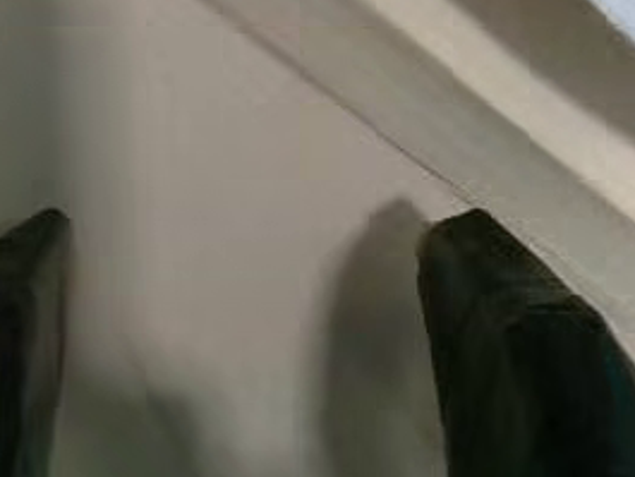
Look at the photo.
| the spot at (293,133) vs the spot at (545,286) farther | The spot at (293,133) |
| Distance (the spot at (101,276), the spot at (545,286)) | 4.8 cm |
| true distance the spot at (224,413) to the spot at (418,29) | 4.8 cm |
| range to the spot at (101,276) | 11.1 cm |
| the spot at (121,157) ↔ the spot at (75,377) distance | 2.6 cm |
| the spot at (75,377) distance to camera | 11.0 cm |
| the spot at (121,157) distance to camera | 11.3 cm |
